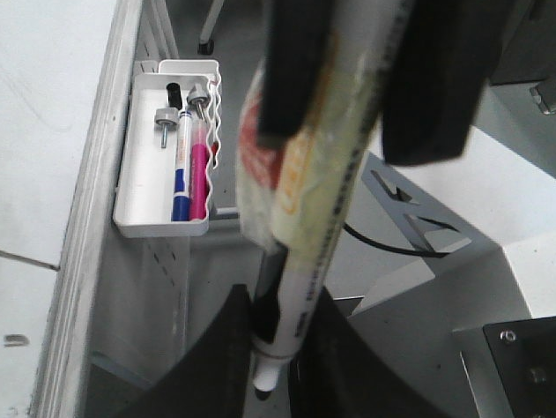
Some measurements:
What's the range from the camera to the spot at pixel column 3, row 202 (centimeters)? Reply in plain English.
The distance between the lens and the spot at pixel column 3, row 202 is 21.2 centimeters.
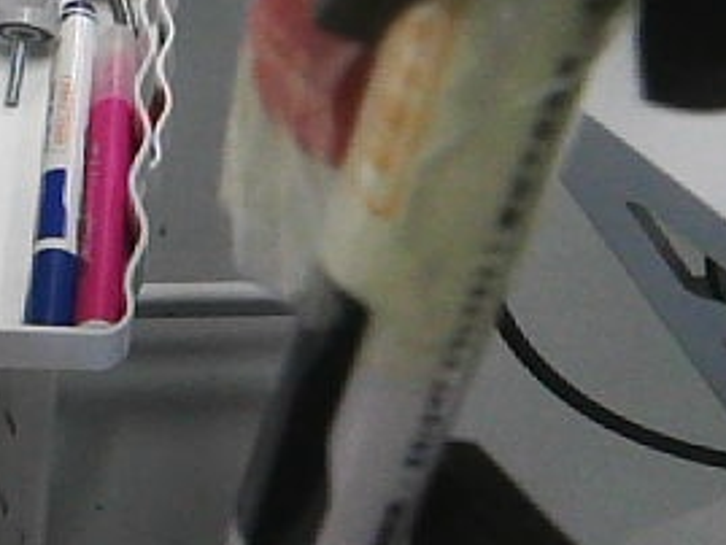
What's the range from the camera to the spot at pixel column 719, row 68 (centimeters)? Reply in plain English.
The distance between the lens and the spot at pixel column 719, row 68 is 8.7 centimeters.
